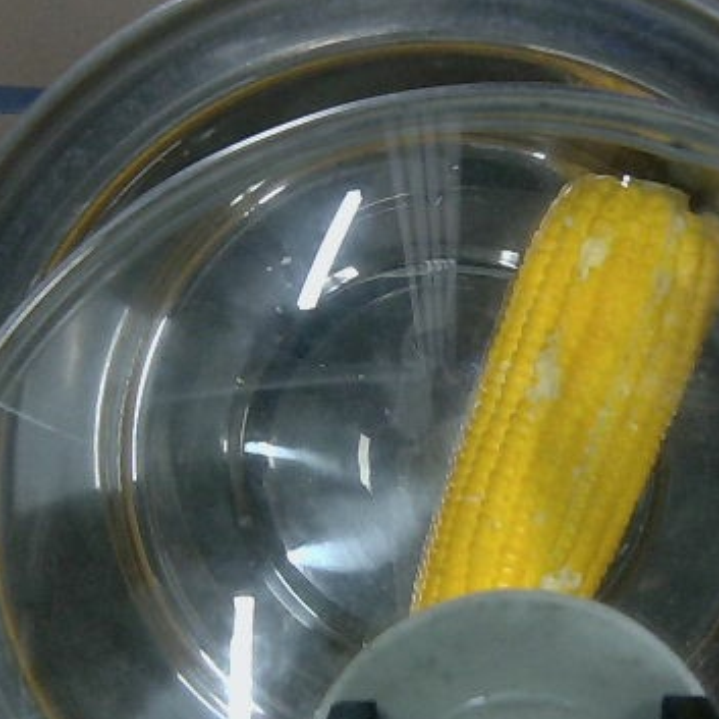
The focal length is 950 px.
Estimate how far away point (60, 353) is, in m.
0.191
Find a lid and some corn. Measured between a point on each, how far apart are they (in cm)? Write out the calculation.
Lid: pixel (172, 504), depth ≈ 22.7 cm
Corn: pixel (616, 294), depth ≈ 22.9 cm
Gap in the image plane ≈ 11.8 cm
Depth gap = 22.9 − 22.7 = 0.2 cm
Distance = √(gap in the image plane² + depth gap²) = √(11.8² + 0.2²) = 11.8 cm
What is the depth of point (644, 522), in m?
0.276
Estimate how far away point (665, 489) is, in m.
0.272
